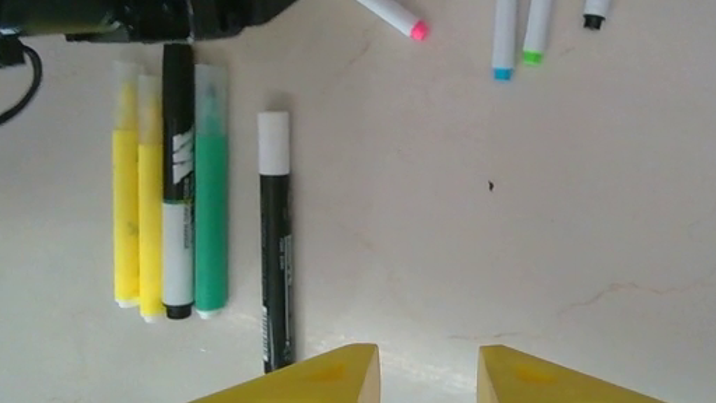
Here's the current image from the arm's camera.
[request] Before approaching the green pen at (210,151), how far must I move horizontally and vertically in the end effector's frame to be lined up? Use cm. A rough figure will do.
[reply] Move 11 centimeters to the left and 4 centimeters down.
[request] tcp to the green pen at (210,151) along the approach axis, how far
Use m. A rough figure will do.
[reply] 0.18 meters forward.
